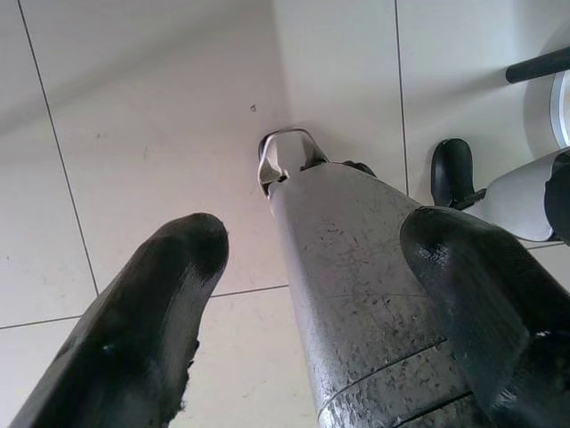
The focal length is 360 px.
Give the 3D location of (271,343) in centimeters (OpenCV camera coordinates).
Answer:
(-3.4, 25.8, 71.4)

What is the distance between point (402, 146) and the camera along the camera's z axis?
0.639 m

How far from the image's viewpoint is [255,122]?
24.55 inches

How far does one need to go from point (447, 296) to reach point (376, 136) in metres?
0.586

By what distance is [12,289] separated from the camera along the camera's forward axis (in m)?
0.667

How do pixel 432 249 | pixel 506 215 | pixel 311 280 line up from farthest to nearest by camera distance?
pixel 506 215 → pixel 311 280 → pixel 432 249

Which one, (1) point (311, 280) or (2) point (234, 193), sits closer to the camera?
(1) point (311, 280)

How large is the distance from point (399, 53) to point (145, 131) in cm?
45.7

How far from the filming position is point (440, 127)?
641 mm

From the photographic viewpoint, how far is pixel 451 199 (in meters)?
0.638

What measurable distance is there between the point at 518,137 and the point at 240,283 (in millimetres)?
576

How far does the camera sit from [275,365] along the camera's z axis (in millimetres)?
720

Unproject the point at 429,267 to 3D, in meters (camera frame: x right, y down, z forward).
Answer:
(0.034, 0.013, 0.086)

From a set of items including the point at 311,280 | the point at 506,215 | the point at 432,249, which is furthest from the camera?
the point at 506,215

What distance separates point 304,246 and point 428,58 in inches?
23.79

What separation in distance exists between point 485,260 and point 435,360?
3.4 cm

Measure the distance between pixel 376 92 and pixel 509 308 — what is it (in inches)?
24.31

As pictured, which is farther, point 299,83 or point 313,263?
point 299,83

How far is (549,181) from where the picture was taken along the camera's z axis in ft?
1.104

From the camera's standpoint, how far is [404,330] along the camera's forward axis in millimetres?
97

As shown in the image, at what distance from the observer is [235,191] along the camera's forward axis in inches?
25.03

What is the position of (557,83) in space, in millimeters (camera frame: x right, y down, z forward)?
(460, -222, 616)
